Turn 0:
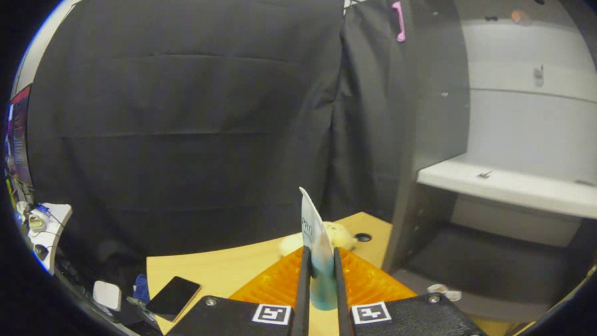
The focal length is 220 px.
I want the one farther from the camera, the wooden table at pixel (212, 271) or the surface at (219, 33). the surface at (219, 33)
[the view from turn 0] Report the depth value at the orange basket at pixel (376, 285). about 90 mm
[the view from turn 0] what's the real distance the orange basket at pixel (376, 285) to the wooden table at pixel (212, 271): about 497 mm
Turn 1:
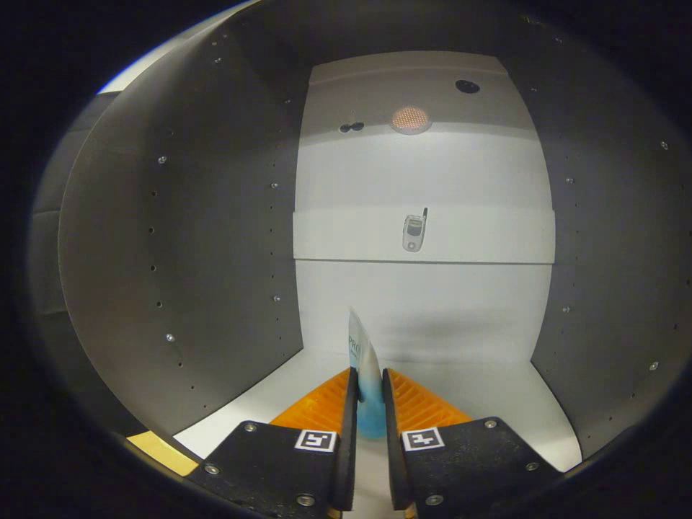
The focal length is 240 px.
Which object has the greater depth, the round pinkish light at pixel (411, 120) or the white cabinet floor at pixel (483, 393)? the round pinkish light
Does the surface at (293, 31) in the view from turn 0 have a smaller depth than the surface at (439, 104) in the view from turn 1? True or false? false
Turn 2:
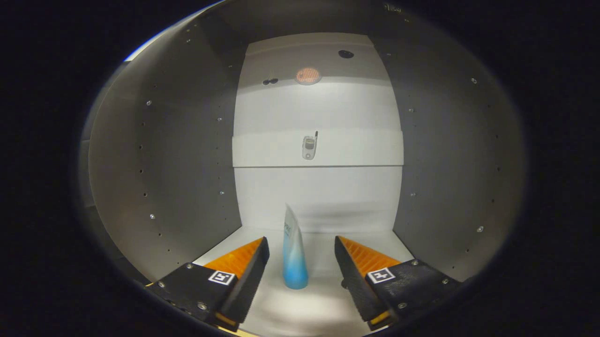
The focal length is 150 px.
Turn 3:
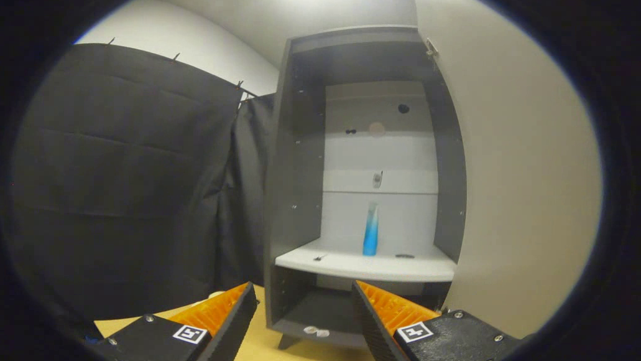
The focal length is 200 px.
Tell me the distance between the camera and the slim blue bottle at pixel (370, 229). about 422 mm
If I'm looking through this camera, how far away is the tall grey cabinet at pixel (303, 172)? about 509 mm
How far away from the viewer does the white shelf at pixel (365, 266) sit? about 332 mm
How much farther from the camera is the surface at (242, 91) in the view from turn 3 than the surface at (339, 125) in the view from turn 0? 343 mm
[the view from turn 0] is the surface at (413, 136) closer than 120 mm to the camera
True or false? false
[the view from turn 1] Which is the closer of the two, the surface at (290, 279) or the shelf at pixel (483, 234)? the shelf at pixel (483, 234)
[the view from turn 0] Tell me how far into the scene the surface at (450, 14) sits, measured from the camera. about 249 mm
